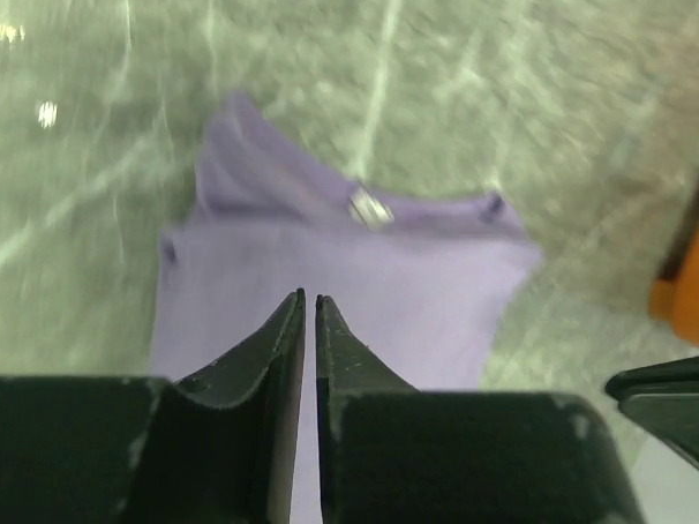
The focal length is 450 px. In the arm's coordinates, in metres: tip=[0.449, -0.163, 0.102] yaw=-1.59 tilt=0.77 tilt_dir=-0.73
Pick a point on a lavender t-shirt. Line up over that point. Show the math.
Lavender t-shirt: at (420, 275)
Going straight down, the gripper lands at: (225, 240)
Error right in the image: about 0.119 m
Error up in the image: about -0.040 m
Image right, in the arm's axes = (cos(yaw), sin(yaw)) = (cos(-1.59), sin(-1.59)) = (-0.019, -1.000)
Image up, in the arm's axes = (-sin(yaw), cos(yaw)) = (1.000, -0.019)
Move = error right * image right + error up * image up = 0.119 * (-0.019, -1.000) + (-0.040) * (1.000, -0.019) = (-0.042, -0.118) m
New position = tip + move = (0.449, -0.163) + (-0.042, -0.118) = (0.407, -0.281) m
Distance to move = sqrt((-0.042)^2 + (-0.118)^2) = 0.125 m
Lined up before the move (within 0.02 m)? 0.125 >= 0.02, so no
